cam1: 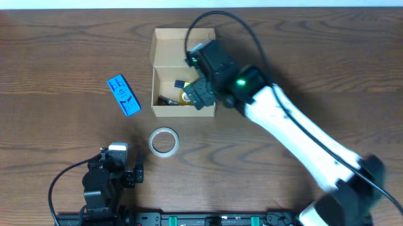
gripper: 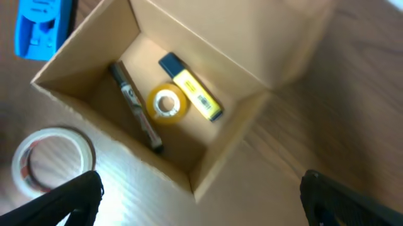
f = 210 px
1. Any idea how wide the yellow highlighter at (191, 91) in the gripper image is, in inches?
1.0
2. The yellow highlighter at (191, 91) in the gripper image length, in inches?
4.5
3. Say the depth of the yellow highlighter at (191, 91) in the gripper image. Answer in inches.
11.3
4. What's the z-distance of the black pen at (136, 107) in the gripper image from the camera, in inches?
11.1
